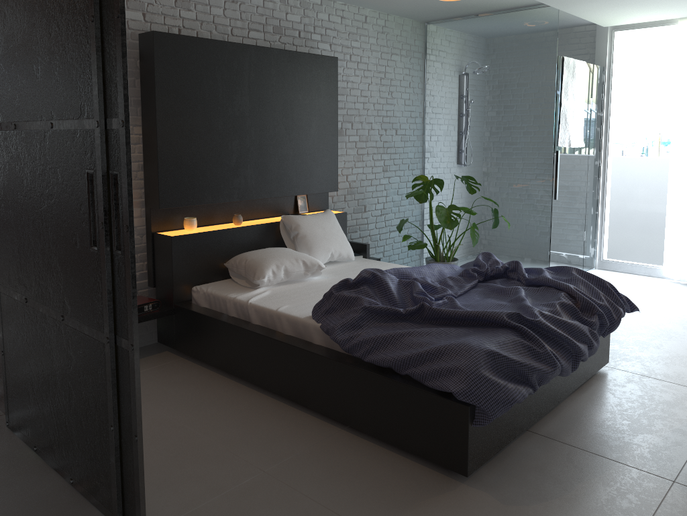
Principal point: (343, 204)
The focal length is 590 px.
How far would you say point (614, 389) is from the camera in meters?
3.30

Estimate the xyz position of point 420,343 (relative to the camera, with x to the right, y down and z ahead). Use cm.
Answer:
(35, 62, 264)

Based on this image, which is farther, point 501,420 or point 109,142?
point 501,420

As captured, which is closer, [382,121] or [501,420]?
[501,420]

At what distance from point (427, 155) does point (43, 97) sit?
4.44 metres

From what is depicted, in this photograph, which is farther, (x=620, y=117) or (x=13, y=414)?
(x=620, y=117)

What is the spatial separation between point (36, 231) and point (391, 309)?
5.30ft

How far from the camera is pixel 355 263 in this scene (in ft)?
14.9

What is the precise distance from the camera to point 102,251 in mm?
2013

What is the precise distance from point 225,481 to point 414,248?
3.23 meters

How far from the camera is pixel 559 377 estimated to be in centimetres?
303

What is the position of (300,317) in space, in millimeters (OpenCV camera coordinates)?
(-228, 600, 3168)

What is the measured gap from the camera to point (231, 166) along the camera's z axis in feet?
13.7

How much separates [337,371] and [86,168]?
1.48 meters

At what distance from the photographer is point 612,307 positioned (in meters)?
3.18

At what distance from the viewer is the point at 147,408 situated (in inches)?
121

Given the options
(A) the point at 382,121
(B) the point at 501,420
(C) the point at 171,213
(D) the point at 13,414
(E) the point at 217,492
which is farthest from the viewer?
(A) the point at 382,121

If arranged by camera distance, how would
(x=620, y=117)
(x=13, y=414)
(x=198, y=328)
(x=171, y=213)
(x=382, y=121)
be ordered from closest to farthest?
(x=13, y=414)
(x=198, y=328)
(x=171, y=213)
(x=382, y=121)
(x=620, y=117)

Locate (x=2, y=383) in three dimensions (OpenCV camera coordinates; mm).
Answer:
(-1718, 900, 2984)

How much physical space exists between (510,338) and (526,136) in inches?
127

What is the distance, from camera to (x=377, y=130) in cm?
563

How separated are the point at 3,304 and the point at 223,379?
1.24 m

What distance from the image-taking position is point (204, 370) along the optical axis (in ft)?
11.7
